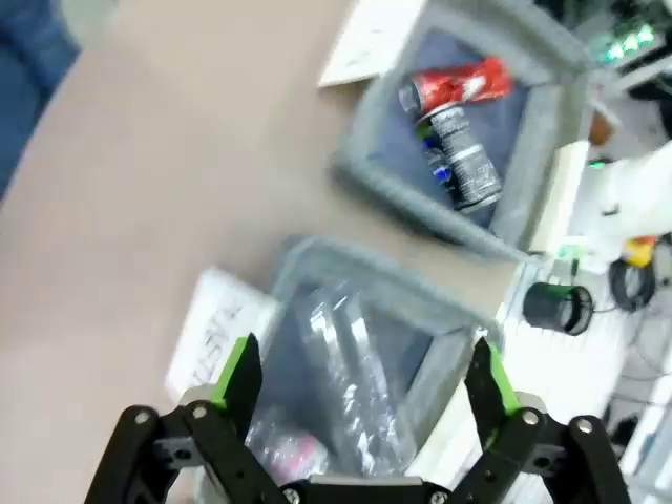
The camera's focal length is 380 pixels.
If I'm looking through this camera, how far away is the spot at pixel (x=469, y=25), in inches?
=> 14.9 in.
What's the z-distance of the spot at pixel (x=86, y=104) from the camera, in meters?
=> 0.322 m.
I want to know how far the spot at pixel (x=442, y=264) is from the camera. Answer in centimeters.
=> 40.7 cm.
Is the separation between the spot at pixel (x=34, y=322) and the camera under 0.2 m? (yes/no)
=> No.
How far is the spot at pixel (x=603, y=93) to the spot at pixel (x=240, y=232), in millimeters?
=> 1906 mm.
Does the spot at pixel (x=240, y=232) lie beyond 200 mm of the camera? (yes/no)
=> Yes.
